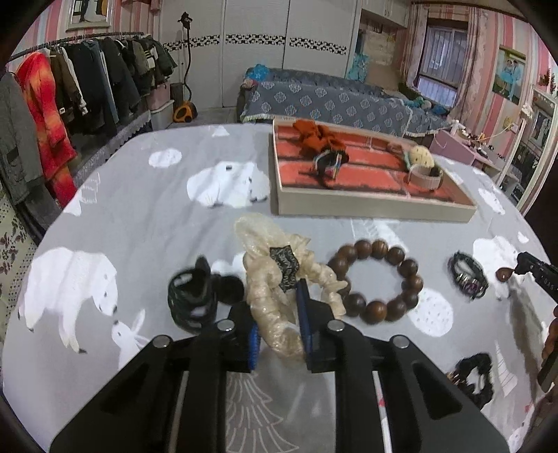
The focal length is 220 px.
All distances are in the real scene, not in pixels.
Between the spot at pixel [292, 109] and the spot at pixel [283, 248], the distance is 1469 millimetres.
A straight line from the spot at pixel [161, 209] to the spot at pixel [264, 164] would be 156 millimetres long.
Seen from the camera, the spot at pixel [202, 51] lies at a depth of 2216 millimetres.
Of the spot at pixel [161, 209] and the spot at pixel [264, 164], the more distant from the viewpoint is the spot at pixel [264, 164].
